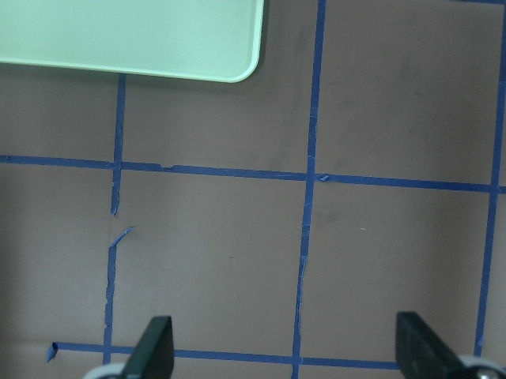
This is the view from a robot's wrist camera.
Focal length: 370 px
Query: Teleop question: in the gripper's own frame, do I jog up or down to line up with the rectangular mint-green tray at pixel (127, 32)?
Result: The gripper should go up.
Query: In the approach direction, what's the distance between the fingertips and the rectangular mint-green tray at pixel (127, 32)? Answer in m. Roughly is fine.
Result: Approx. 0.31m.
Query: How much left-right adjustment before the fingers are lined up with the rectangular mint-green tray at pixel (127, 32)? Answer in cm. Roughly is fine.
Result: Estimate: 17cm left.
